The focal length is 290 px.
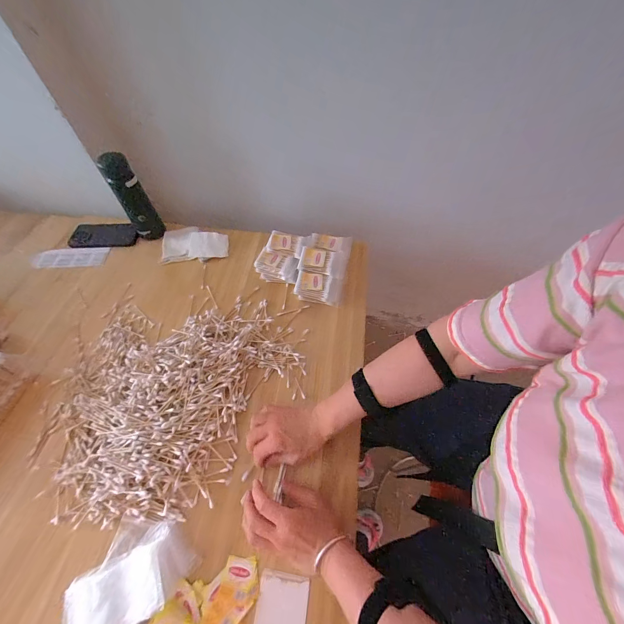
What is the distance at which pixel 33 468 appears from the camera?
42.3 cm

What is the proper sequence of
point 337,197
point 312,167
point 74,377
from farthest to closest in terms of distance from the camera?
point 337,197 → point 312,167 → point 74,377

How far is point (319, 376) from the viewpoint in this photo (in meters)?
0.51

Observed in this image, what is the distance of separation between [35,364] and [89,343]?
83 millimetres

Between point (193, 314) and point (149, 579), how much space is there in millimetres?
392

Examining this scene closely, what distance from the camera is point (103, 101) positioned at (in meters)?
0.56

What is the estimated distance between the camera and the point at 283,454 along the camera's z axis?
0.40 meters

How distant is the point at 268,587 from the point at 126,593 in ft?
0.55

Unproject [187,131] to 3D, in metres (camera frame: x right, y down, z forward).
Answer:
(-0.265, -0.384, 0.609)

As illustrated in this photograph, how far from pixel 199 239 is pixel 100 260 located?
225mm

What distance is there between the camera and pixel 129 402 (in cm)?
45.7

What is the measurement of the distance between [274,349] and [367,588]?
33.9cm

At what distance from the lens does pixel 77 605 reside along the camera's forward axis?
1.098ft

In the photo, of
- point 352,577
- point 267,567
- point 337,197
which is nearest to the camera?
point 352,577

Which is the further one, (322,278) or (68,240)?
(68,240)

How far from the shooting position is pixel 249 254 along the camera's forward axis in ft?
2.09

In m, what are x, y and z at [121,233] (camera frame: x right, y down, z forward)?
(-0.440, -0.182, 0.662)

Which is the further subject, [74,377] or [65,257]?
[65,257]

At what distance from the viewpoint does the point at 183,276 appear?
2.030 ft

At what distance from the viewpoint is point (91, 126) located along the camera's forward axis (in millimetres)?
600

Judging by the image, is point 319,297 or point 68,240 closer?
point 319,297

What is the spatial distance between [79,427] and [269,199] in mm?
593

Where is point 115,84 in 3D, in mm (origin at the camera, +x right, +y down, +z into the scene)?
(-370, -427, 539)
